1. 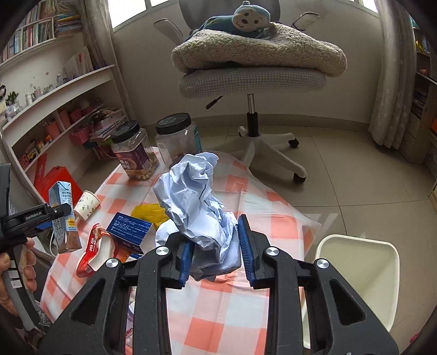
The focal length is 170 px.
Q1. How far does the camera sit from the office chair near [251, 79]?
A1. 38.1 centimetres

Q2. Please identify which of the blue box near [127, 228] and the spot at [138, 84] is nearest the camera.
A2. The blue box near [127, 228]

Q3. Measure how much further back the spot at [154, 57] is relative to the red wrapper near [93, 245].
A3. 69.2 centimetres

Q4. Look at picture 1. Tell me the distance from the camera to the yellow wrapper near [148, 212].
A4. 36.6 centimetres

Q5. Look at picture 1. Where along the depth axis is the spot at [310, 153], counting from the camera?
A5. 90.1 centimetres

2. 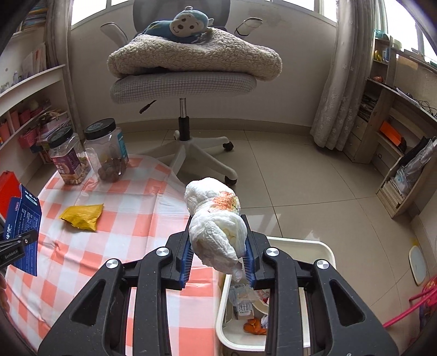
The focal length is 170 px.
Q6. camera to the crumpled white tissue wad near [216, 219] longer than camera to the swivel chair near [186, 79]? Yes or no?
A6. No

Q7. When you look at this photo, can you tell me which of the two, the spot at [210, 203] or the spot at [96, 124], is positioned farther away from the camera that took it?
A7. The spot at [96, 124]

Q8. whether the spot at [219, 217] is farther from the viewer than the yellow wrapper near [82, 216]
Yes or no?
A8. No

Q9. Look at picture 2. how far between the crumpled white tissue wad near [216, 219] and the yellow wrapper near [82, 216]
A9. 39.3 centimetres

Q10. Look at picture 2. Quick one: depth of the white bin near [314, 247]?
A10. 30.5 centimetres

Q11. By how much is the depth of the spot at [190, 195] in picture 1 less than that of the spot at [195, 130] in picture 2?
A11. 118.6 centimetres

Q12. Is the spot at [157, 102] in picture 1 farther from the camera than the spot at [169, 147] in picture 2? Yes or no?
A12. Yes

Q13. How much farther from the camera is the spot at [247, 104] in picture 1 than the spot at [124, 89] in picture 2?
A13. 82.1 centimetres

